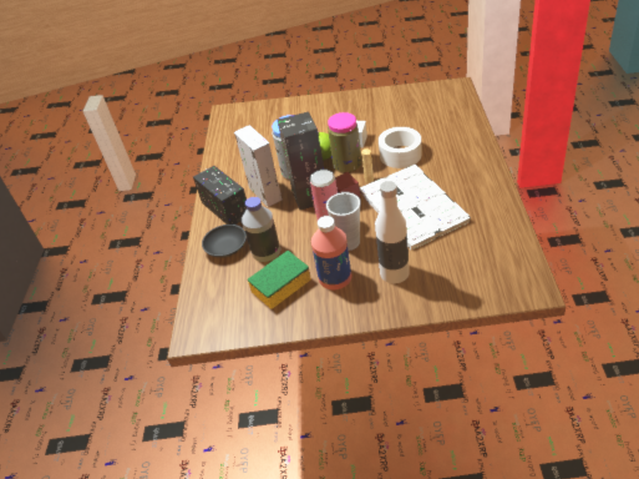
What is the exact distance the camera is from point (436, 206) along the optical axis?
1382 millimetres

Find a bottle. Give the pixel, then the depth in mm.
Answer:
(391, 236), 1168 mm

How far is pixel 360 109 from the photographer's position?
1.720m

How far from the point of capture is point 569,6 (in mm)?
2168

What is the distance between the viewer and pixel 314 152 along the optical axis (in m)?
1.356

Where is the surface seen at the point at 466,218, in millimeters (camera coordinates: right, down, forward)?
(319, -44, 1341)

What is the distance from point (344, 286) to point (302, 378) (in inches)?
41.37

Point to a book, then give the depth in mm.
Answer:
(420,206), 1389 mm

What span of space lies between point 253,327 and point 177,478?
1.048 meters

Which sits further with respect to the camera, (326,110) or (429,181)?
(326,110)

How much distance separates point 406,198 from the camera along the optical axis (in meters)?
1.412

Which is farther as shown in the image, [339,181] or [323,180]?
[339,181]

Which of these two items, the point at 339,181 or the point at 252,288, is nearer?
the point at 252,288

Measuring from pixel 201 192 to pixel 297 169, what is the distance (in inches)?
9.74

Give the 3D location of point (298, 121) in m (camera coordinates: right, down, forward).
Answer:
(-0.045, -0.252, 1.345)

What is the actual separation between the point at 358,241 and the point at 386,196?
236mm

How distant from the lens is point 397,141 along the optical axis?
1.570 metres

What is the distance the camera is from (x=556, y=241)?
252.1 centimetres

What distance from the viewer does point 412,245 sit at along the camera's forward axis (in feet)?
4.295

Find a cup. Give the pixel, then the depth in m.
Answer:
(348, 220), 1.271 m
